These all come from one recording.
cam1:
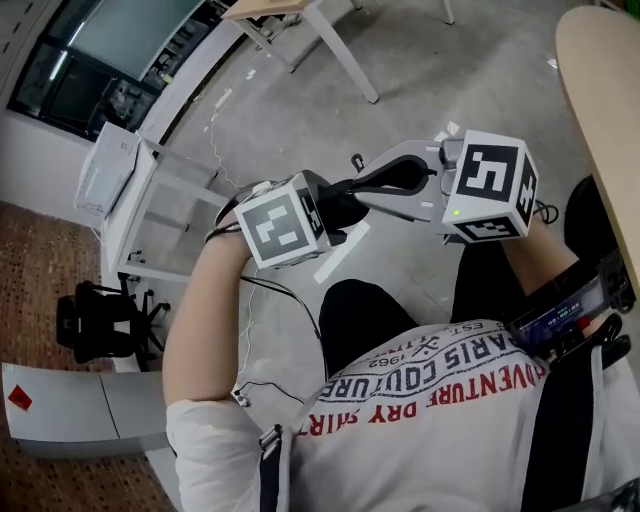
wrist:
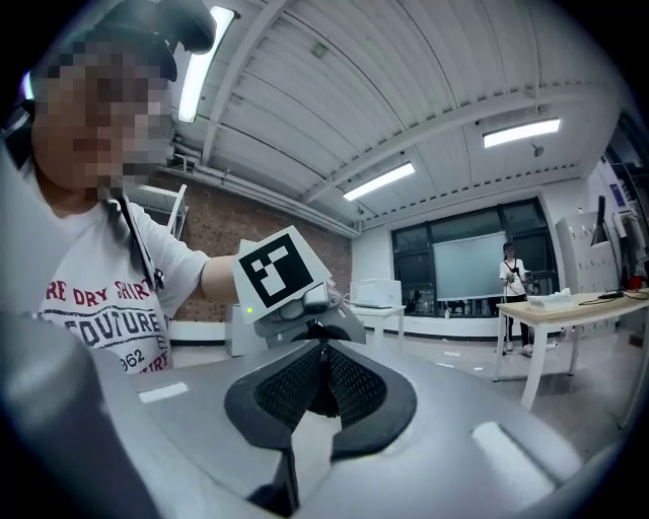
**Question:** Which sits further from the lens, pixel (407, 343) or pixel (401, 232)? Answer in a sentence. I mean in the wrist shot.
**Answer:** It's pixel (401, 232).

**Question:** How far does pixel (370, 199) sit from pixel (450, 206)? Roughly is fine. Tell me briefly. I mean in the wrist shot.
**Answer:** Somewhere around 5 feet.

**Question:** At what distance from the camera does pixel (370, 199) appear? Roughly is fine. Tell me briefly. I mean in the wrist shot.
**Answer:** Estimated at 9 feet.

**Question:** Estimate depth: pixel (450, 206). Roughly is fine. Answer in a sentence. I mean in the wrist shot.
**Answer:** The depth is 8 feet.

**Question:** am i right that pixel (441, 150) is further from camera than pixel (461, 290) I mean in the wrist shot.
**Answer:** no

